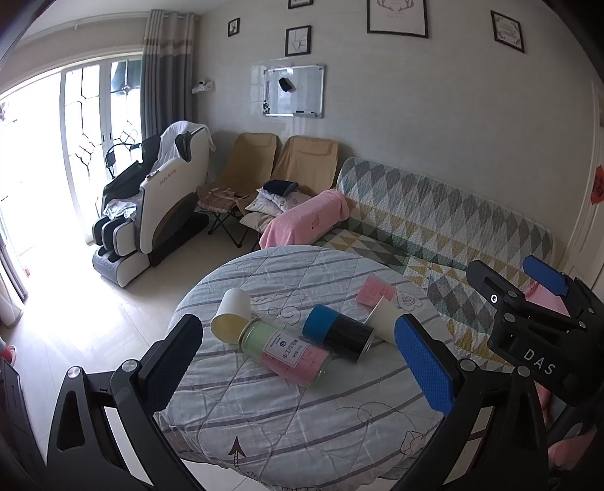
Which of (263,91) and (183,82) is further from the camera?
(183,82)

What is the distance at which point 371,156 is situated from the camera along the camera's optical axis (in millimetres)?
1504

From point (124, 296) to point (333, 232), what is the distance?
157.9 centimetres

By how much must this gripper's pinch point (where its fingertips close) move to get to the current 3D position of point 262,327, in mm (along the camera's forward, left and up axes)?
(213, 53, -87)

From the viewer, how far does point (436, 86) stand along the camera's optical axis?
1.006 m

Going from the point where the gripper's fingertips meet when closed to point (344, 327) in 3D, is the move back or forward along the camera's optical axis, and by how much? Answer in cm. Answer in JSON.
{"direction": "forward", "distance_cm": 22.5}

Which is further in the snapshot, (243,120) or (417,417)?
(243,120)

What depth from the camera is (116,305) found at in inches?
49.89

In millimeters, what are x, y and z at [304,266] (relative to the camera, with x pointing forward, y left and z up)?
(586, -21, -44)

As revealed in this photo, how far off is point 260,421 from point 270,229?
0.967 m

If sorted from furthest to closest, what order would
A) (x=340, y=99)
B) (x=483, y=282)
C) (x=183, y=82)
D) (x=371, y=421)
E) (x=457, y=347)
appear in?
(x=183, y=82), (x=340, y=99), (x=457, y=347), (x=371, y=421), (x=483, y=282)

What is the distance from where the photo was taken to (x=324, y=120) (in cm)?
157.4

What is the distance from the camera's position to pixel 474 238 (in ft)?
3.564

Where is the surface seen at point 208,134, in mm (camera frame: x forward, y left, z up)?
(1927, 841, 1092)

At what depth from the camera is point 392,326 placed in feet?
1.211

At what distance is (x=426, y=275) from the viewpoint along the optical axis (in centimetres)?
112.0

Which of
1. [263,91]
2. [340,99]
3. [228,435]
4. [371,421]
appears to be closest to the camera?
[228,435]

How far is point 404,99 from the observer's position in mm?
1177

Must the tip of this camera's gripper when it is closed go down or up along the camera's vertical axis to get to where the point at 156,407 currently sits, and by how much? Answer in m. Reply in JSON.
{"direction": "down", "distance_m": 0.027}

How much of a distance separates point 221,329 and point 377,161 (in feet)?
5.000

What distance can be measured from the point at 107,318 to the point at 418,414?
176.4cm

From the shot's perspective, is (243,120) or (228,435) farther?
(243,120)

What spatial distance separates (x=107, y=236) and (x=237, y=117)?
163.4 cm

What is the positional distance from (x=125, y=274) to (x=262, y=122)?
1.736 meters

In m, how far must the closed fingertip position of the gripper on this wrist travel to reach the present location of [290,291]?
0.381

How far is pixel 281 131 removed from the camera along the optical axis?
182.7 centimetres

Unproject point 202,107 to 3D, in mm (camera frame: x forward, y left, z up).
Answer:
(2211, 1109, 1663)
